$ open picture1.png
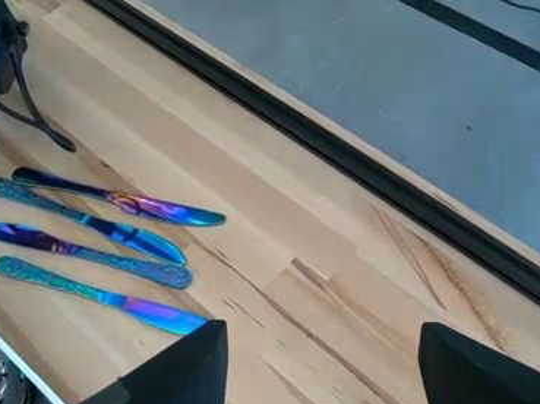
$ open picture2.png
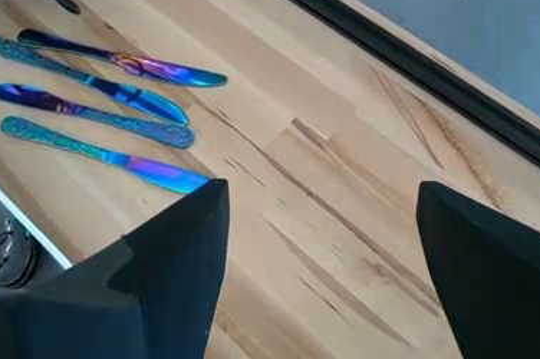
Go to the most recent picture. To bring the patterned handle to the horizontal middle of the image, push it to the right.
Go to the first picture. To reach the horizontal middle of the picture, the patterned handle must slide right.
